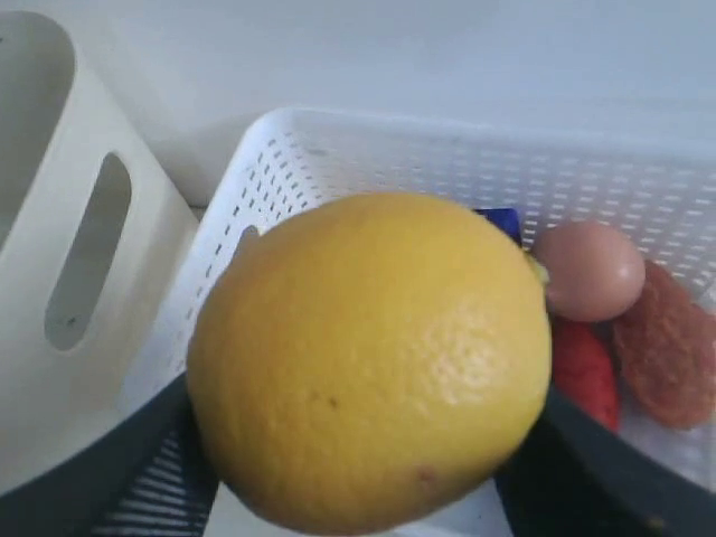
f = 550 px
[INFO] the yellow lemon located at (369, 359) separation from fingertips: 1.9 in
